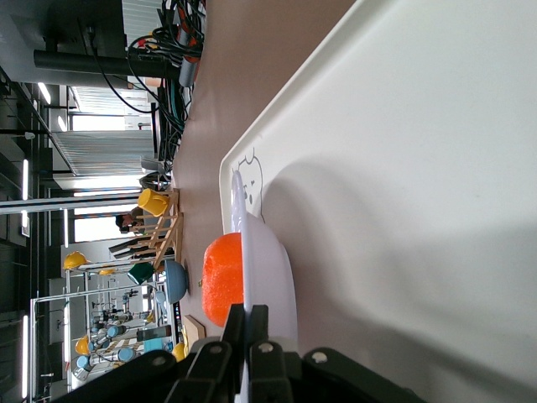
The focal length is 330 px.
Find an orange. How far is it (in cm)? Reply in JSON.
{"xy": [221, 276], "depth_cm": 20.9}
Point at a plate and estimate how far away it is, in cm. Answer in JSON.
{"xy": [273, 268], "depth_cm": 17.5}
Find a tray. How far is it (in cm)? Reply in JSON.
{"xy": [419, 169], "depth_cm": 13.3}
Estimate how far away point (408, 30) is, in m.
0.13
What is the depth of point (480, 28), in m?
0.10
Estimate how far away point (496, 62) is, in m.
0.10
